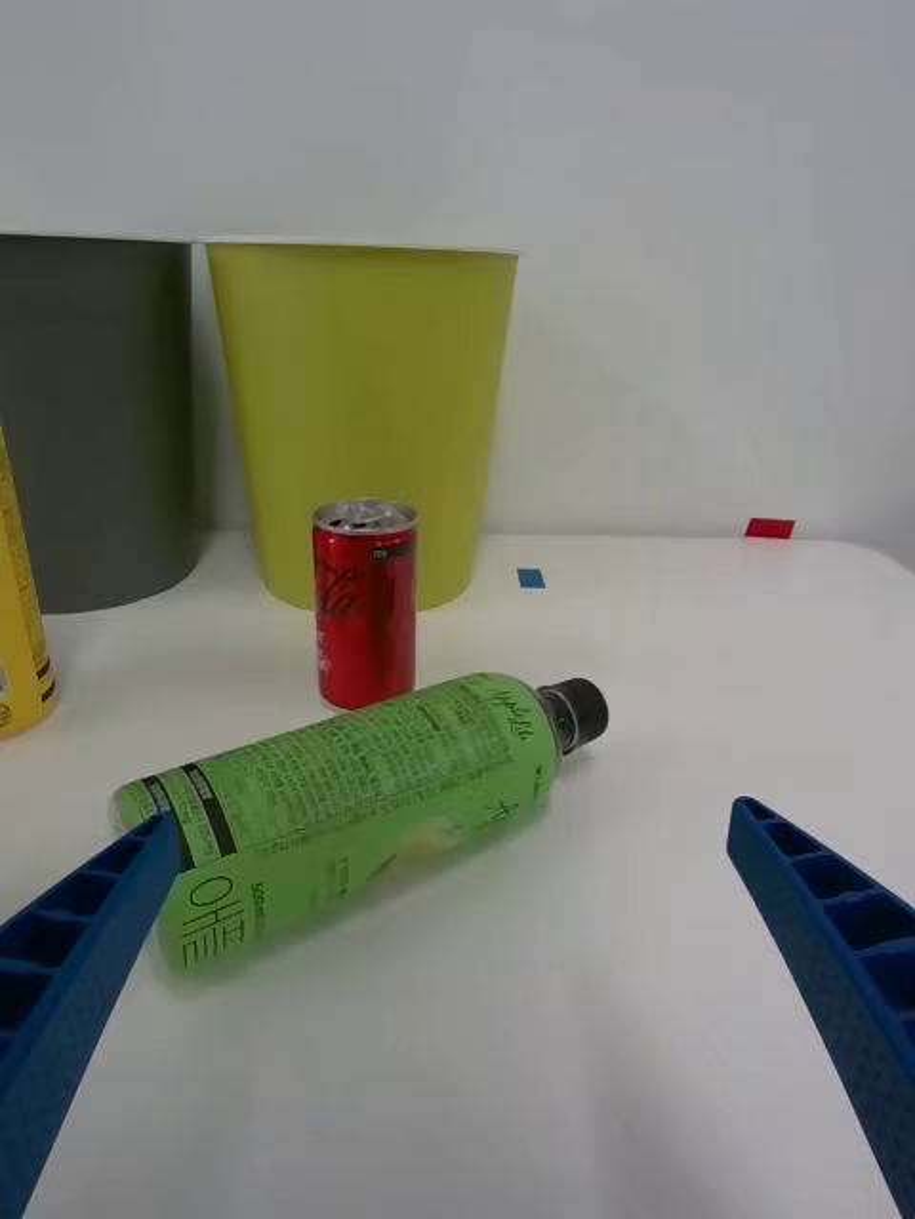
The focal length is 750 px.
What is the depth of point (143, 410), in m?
0.465
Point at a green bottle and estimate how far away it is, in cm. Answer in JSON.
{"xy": [363, 810], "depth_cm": 25.4}
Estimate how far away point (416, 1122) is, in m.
0.209
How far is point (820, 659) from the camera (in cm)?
47.6
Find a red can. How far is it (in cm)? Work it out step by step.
Position in the image: (365, 602)
Edge pixels: (315, 604), (414, 604)
Span in the image = 414 - 315 = 99 px
True span ≈ 5.0 cm
Depth = focal length × true span / span in the image = 750 × 5.0 / 99 = 37.9 cm
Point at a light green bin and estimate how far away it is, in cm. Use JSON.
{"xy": [363, 410], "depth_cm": 43.5}
